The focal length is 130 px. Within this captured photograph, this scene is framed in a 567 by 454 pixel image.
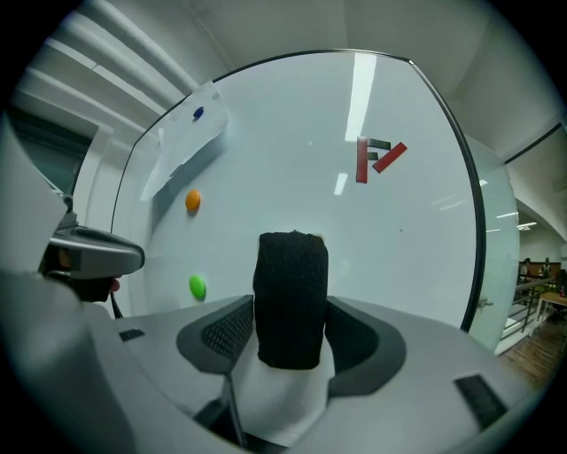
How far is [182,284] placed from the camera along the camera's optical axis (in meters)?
0.164

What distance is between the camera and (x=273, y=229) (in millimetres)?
132

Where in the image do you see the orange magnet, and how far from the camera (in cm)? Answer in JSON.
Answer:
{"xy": [193, 202], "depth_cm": 16.0}

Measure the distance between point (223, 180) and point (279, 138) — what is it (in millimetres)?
88

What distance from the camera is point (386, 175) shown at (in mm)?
106

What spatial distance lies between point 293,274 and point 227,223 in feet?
0.343

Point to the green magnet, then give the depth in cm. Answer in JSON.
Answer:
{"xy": [197, 286], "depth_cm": 14.3}

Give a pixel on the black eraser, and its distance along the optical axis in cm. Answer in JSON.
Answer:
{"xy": [291, 298], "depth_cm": 8.0}

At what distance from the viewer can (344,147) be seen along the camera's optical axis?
0.398ft

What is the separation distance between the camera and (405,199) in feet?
0.326

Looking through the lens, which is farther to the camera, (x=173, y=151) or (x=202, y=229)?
(x=173, y=151)

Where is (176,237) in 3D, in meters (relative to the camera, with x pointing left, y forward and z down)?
(0.171, 0.176, 0.014)

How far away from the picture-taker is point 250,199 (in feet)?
0.471

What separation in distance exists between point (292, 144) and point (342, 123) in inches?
2.54

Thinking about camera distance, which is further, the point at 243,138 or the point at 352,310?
the point at 243,138

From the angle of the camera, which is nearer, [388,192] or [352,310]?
[352,310]

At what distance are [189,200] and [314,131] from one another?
7.26 inches

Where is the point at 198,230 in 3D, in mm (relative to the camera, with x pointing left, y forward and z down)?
(119, 163, 2)

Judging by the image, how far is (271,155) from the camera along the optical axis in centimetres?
14.4

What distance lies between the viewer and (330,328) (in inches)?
3.03
